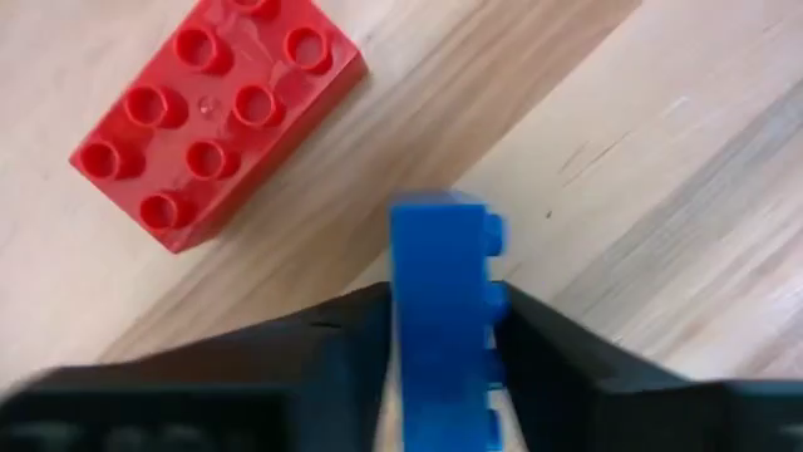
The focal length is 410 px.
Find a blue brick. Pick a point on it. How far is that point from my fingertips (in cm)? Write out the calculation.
Where the fingertips would meet: pixel (443, 301), depth ≈ 11.0 cm
Blue brick: pixel (442, 315), depth ≈ 8.0 cm
Ahead = object depth − fingertip depth = 8.0 − 11.0 = -3.0 cm
Right of the fingertips ≈ -0.3 cm
Down from the fingertips ≈ -0.2 cm
Total distance = √(ahead² + right² + down²) = √((-3.0)² + (-0.3)² + (-0.2)²) = 3.0 cm
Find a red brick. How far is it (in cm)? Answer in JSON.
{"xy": [220, 119], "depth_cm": 8.3}
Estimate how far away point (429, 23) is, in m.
0.10
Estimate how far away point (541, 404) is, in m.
0.07
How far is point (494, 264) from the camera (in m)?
0.11
